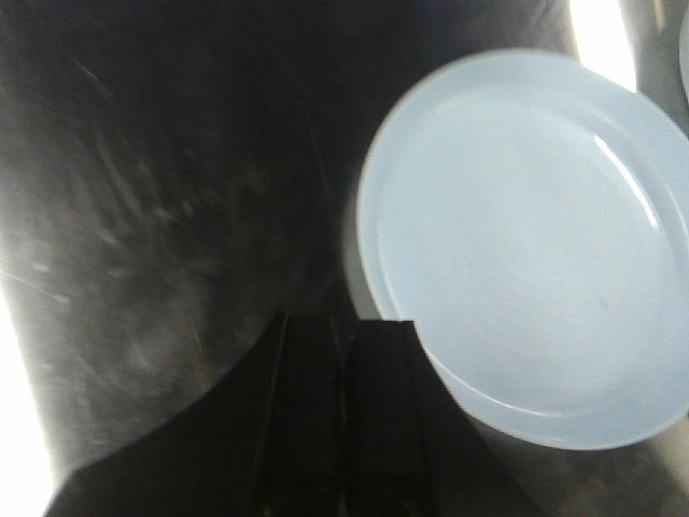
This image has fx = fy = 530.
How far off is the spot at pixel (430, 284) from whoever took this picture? In this image, the depth of the spot at pixel (430, 284) is roughly 0.248 m.
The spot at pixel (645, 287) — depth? The spot at pixel (645, 287) sits 0.263 m from the camera.
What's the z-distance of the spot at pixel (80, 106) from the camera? The estimated depth of the spot at pixel (80, 106) from the camera is 0.250 m.
